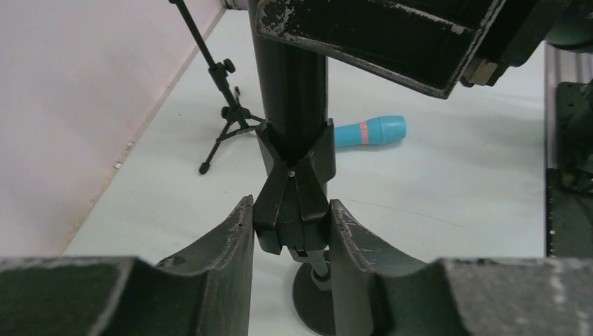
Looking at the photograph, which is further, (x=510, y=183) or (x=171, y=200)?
(x=171, y=200)

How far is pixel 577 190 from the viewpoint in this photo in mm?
408

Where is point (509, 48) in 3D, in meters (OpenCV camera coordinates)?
(0.075, -0.043, 0.106)

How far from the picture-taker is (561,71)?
1.669ft

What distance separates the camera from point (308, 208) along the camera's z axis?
12.7 cm

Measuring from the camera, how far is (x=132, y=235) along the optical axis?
0.51m

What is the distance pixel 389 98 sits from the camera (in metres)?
0.55

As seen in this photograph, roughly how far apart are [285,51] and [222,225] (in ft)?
0.27

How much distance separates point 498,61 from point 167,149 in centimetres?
57.6

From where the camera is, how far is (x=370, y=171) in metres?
0.48

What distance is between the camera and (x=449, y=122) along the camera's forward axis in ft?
1.65

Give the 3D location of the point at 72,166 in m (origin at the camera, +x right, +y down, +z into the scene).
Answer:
(-0.399, -0.003, 0.526)

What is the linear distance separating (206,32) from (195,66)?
12.5 centimetres

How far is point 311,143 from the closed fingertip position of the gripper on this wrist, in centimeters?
3.9

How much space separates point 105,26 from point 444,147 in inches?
24.40

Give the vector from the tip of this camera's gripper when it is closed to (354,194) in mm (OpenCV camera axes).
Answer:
(88, 22, 320)

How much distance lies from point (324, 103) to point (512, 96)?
493mm

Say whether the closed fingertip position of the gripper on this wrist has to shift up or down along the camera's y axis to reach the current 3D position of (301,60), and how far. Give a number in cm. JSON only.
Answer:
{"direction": "up", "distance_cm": 6.9}

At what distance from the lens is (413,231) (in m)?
0.43

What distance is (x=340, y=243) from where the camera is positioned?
0.294 ft

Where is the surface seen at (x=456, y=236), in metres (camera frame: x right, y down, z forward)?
(0.218, 0.094, 0.413)

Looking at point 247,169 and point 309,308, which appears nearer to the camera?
point 309,308

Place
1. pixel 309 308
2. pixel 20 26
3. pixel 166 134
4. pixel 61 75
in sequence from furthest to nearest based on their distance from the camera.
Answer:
pixel 166 134
pixel 61 75
pixel 20 26
pixel 309 308

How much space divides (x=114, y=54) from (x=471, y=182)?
0.65m

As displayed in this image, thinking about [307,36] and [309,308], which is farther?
[309,308]

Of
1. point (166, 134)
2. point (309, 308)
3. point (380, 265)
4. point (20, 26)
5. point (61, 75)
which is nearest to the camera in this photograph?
point (380, 265)

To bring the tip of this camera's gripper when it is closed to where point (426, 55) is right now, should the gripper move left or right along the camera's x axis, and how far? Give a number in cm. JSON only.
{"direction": "right", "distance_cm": 4.9}
